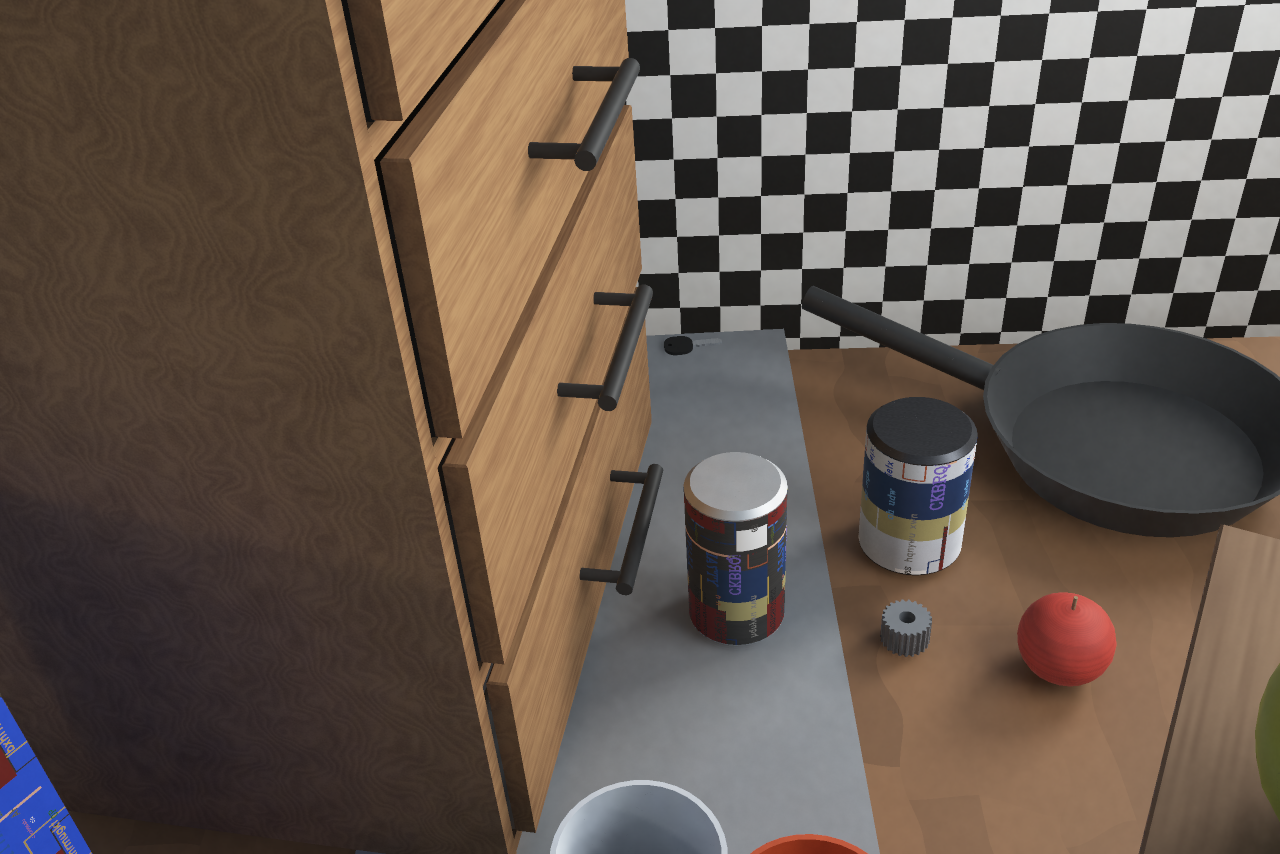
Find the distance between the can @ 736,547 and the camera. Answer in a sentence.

The distance from the camera to the can @ 736,547 is 76.3 centimetres.

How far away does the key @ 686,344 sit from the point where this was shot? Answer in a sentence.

The distance from the camera to the key @ 686,344 is 110.9 centimetres.

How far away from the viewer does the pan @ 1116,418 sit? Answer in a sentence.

Relative to the camera, the pan @ 1116,418 sits at a depth of 98.9 centimetres.

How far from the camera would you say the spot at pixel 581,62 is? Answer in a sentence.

The camera is separated from the spot at pixel 581,62 by 68.7 centimetres.

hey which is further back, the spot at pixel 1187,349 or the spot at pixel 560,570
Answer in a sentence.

Given the spot at pixel 1187,349 and the spot at pixel 560,570, the farther one from the lens is the spot at pixel 1187,349.

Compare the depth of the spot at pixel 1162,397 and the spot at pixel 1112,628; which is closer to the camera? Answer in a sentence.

Of the spot at pixel 1112,628 and the spot at pixel 1162,397, the one nearer the lens is the spot at pixel 1112,628.

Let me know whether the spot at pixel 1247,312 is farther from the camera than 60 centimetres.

Yes.

